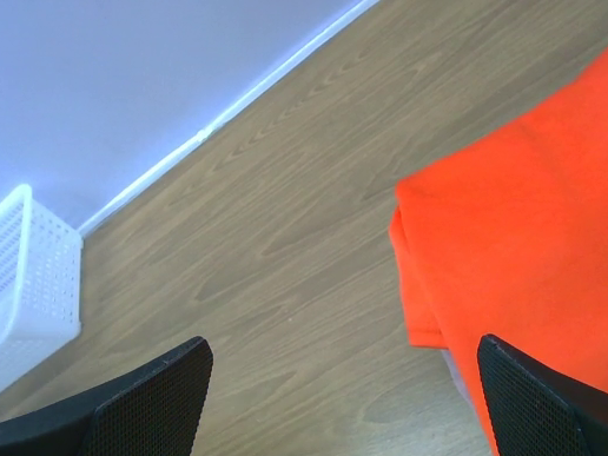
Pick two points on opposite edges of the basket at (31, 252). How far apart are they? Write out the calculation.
True size: about 26.6 cm
Edge pixels: (31, 189), (31, 368)
Size in the image = 368 - 189 = 179 px
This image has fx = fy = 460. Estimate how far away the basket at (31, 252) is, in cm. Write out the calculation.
Depth = focal length * true size / size in the image = 460 * 26.6 / 179 = 68.4 cm
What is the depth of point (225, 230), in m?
0.562
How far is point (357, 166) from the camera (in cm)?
47.7
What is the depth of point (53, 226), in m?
0.691
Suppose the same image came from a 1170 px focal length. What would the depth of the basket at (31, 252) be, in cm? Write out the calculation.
Depth = focal length * true size / size in the image = 1170 * 26.6 / 179 = 173.9 cm
